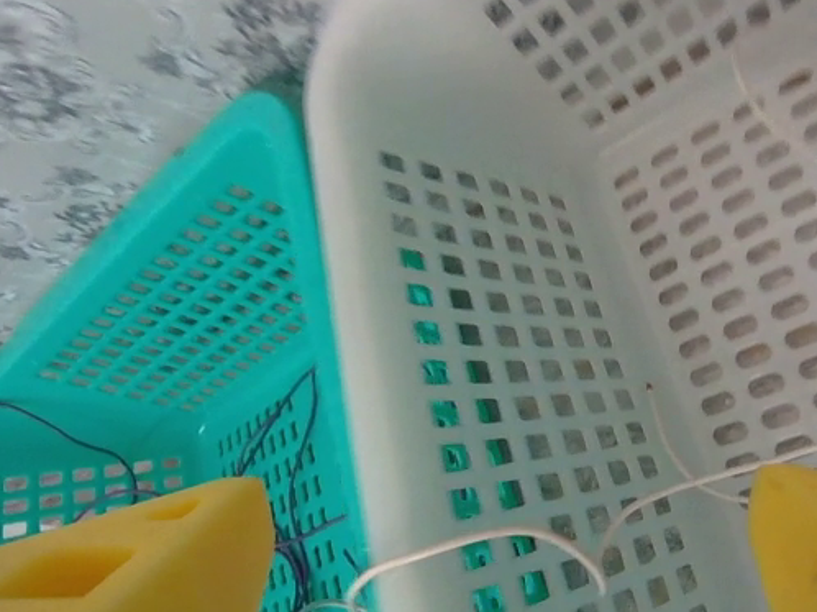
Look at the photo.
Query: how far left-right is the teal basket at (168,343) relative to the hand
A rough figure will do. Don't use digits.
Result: left by sixteen centimetres
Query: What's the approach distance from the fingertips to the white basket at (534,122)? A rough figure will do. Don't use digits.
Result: fifteen centimetres
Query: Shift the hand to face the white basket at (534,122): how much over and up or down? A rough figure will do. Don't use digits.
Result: right by one centimetre, then up by two centimetres
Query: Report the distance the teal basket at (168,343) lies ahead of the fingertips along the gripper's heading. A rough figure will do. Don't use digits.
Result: nineteen centimetres
